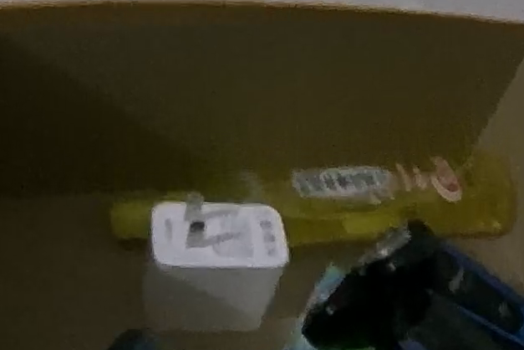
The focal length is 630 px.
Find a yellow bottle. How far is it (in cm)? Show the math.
Location: (331, 204)
Edges: (310, 169), (314, 244)
Size in pixels = √((314 − 310)² + (244 − 169)²) = 75 px
Actual size ≈ 3.7 cm
Depth = focal length × actual size ÷ size in pixels = 630 × 3.7 ÷ 75 = 31.1 cm
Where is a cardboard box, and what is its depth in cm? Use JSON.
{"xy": [58, 106], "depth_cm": 26.1}
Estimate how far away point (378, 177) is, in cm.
31.8
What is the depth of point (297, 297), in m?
0.291
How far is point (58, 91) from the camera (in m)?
0.256
